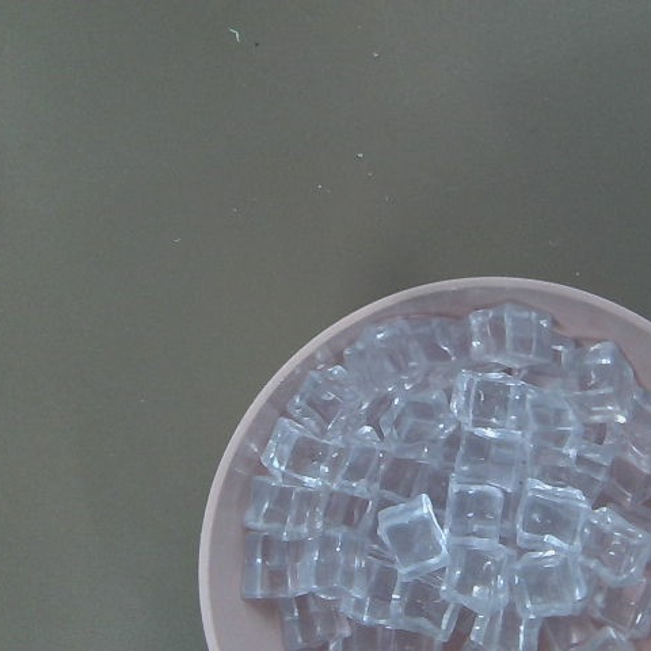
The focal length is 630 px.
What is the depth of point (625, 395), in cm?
24.2
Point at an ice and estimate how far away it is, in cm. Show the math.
Pixel: (412, 536)
Opposite edges: (399, 505), (427, 571)
Size in pixels = sqrt((427 - 399)**2 + (571 - 505)**2) = 72 px
True size ~ 2.8 cm
Depth = focal length * true size / size in pixels = 630 * 2.8 / 72 = 24.5 cm
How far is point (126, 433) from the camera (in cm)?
30.9
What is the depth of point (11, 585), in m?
0.31
